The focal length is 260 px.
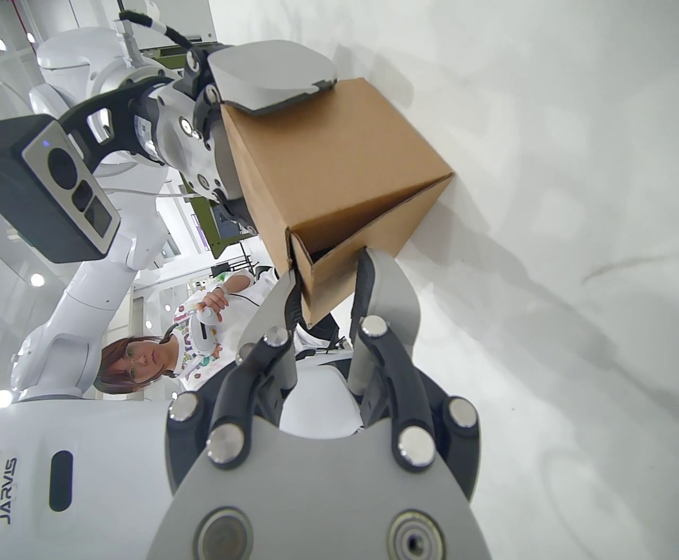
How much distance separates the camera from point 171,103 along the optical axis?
128 mm

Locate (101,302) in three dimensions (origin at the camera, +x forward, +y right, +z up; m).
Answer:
(0.427, -0.406, -0.061)

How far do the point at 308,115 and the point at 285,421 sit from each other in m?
0.461

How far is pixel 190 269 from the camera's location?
5588mm

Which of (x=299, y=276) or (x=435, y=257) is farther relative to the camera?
(x=435, y=257)

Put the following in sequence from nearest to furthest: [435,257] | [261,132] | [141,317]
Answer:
[261,132] < [435,257] < [141,317]

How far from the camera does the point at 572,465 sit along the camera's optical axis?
0.099 m

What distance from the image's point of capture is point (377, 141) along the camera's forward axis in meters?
0.113

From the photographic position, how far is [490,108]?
8.5 centimetres

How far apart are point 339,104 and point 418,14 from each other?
0.048 metres

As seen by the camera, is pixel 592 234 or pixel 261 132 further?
pixel 261 132

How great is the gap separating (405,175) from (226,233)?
106.5cm

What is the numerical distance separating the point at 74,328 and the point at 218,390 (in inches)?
21.43

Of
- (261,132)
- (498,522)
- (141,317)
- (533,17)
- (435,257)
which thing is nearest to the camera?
(533,17)

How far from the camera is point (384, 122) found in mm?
120

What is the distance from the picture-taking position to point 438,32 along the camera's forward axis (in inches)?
3.57

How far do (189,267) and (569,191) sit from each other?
6.423 metres

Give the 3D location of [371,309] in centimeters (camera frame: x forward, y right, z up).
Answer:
(9.4, 1.5, -1.5)

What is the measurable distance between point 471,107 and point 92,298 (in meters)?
0.582

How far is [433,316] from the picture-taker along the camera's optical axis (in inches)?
6.36

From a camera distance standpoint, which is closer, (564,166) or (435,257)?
(564,166)

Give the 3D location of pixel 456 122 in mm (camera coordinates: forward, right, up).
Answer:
(100, 52, 60)

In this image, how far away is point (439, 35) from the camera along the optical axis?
0.299 feet
